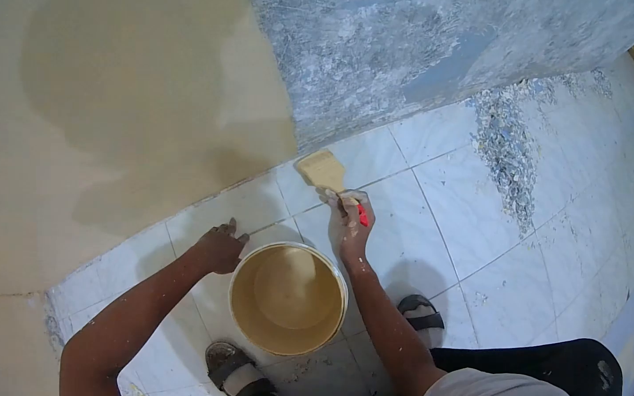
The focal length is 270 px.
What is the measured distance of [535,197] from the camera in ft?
1.95

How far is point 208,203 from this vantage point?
612 millimetres

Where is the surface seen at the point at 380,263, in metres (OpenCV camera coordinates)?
(0.141, 0.144, 0.579)

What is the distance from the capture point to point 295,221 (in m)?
0.60

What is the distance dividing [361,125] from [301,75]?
275mm

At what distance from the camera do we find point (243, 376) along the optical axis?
1.657ft

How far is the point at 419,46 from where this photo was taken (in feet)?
1.16

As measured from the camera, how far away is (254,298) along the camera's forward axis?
0.52 meters

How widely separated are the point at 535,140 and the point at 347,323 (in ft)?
2.54

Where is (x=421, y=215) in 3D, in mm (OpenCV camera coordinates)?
(241, 37, 596)

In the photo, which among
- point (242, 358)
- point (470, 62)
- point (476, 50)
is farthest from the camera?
point (242, 358)

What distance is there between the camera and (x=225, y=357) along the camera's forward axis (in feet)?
1.70

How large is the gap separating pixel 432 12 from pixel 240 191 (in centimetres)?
52.9

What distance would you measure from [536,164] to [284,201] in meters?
0.74

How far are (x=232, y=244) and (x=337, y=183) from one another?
0.783ft

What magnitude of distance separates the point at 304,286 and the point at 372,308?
151 mm

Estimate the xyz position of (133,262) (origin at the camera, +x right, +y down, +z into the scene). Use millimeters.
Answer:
(-486, 159, 583)

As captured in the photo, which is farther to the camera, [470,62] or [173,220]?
[173,220]

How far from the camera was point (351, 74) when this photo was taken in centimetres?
38.5

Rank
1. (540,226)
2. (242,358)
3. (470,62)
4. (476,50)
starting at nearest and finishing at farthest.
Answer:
(476,50)
(470,62)
(242,358)
(540,226)

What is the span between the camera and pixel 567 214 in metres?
0.58

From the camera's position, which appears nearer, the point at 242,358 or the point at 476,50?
the point at 476,50

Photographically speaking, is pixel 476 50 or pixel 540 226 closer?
pixel 476 50
